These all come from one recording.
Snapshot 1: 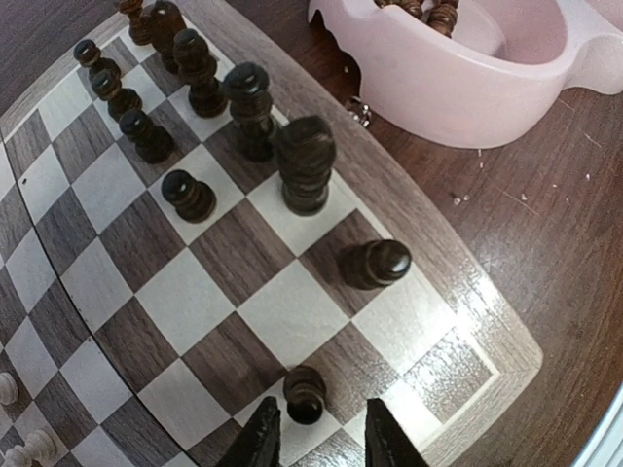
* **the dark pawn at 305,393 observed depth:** 9.3 cm
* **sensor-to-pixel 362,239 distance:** 12.3 cm
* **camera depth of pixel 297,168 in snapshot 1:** 8.0 cm
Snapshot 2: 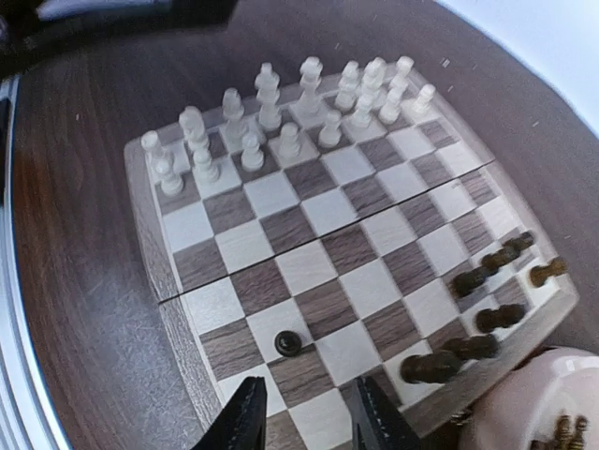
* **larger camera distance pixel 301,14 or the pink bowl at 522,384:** pixel 301,14
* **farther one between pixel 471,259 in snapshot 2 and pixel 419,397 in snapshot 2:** pixel 471,259 in snapshot 2
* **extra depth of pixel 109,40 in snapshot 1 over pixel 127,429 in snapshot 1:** 2.2 cm
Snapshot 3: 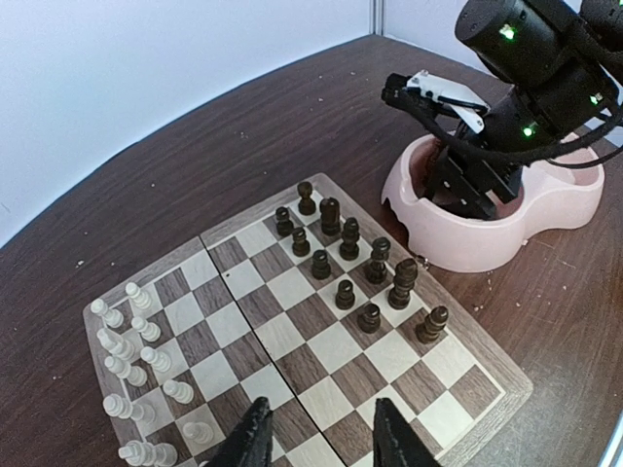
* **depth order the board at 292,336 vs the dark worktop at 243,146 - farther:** the dark worktop
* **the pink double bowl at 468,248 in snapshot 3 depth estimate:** 26.3 cm
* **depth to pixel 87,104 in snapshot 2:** 29.3 cm
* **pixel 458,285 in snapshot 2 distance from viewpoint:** 18.9 cm
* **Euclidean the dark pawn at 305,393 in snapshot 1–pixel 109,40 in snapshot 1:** 19.3 cm
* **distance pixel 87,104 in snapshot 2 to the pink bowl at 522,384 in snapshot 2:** 48.5 cm
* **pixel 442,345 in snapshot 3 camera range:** 22.4 cm
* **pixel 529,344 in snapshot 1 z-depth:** 12.1 cm
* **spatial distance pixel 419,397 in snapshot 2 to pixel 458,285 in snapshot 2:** 7.5 cm
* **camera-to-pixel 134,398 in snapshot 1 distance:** 10.9 cm
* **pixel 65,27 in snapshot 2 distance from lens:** 5.3 cm
